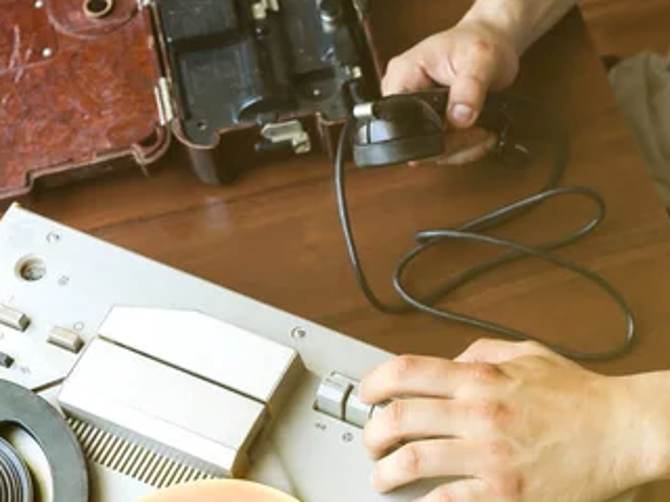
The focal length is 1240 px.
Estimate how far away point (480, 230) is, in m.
1.013
